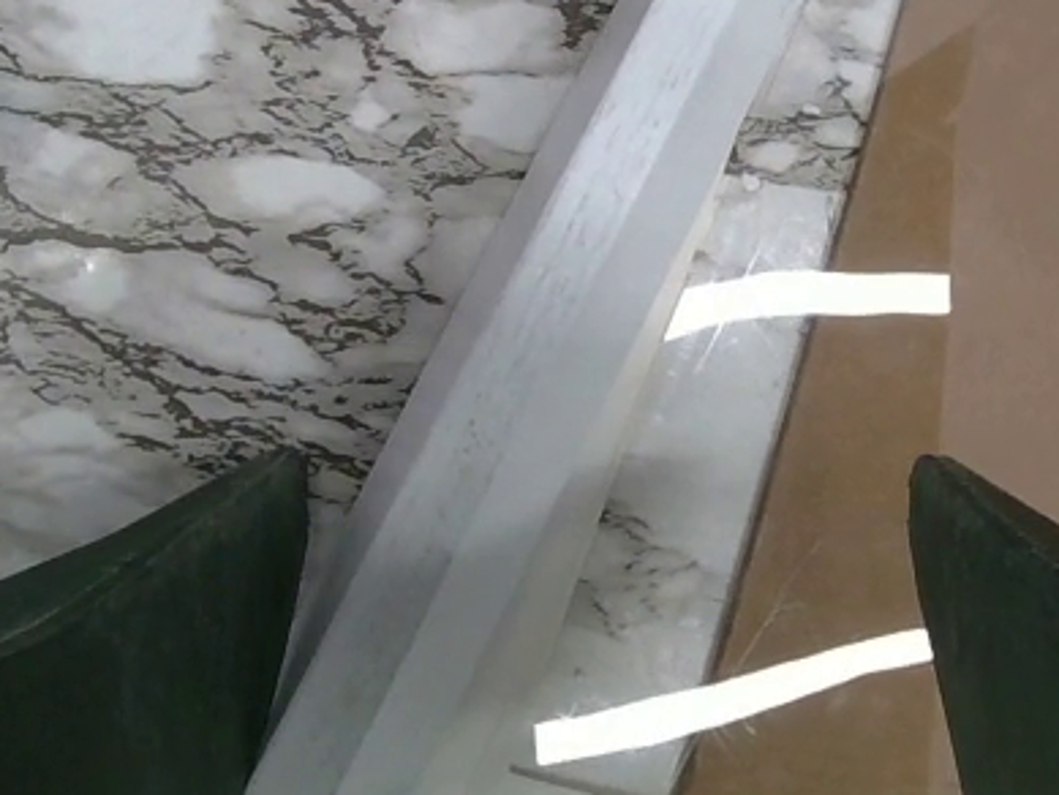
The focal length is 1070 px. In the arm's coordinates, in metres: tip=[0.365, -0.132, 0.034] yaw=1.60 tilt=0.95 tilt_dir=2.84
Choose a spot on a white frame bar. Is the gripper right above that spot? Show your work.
White frame bar: at (480, 502)
Where the gripper would land: (575, 470)
Offset right in the image ≈ -0.015 m
Offset up in the image ≈ -0.004 m
Image right, in the arm's axes = (cos(yaw), sin(yaw)) = (cos(1.60), sin(1.60)) = (-0.029, 1.000)
Image up, in the arm's axes = (-sin(yaw), cos(yaw)) = (-1.000, -0.029)
Move = offset right * image right + offset up * image up = -0.015 * (-0.029, 1.000) + (-0.004) * (-1.000, -0.029) = (0.004, -0.015) m
New position = tip + move = (0.365, -0.132) + (0.004, -0.015) = (0.369, -0.147) m
Distance to move = sqrt(0.004^2 + (-0.015)^2) = 0.016 m
Lined up (within 0.02 m)? 0.016 < 0.02, so yes
